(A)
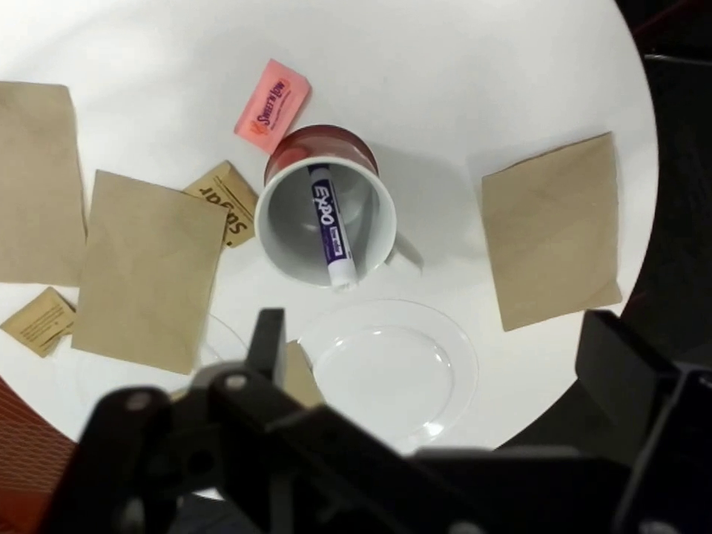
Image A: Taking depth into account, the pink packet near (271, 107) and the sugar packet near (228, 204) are 8.5cm apart.
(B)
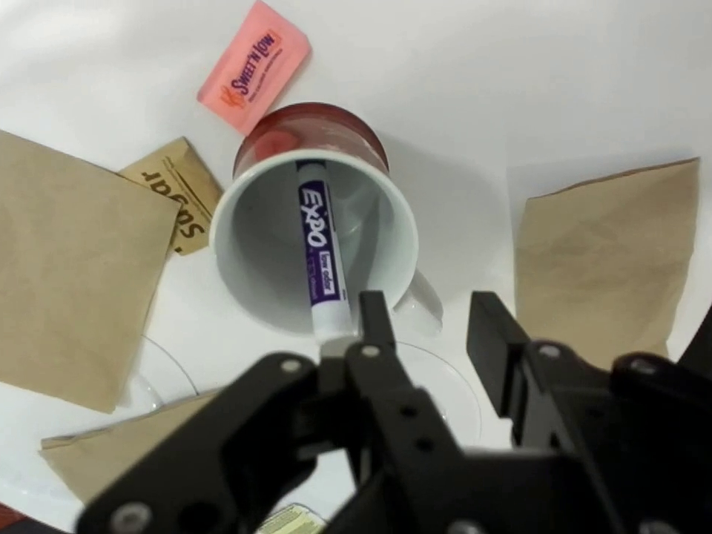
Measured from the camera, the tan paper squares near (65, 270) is 32.7cm away.
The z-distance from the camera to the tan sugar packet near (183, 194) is 31.2cm.
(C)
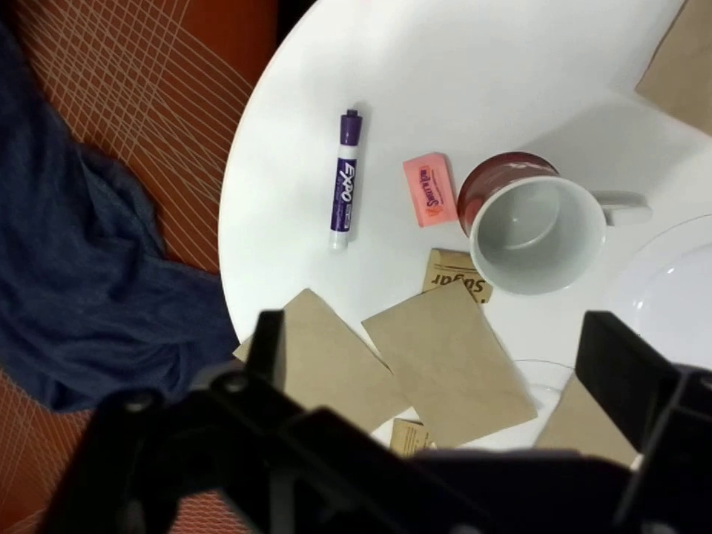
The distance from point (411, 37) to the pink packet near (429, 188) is 12.1cm.
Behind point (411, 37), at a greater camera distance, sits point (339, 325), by 10.3cm.
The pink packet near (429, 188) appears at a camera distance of 46.6cm.
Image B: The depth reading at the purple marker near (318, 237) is 26.1cm.
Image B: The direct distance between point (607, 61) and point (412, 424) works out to 27.5cm.
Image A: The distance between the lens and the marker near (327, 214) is 37.2cm.
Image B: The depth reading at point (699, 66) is 30.4cm.
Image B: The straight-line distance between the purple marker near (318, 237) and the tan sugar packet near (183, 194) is 10.0cm.
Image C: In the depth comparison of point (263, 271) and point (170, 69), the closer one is point (263, 271).
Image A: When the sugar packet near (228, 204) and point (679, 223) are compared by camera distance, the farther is point (679, 223).
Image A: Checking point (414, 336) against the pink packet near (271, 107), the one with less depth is the pink packet near (271, 107).
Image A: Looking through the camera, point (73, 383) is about 49.4cm away.
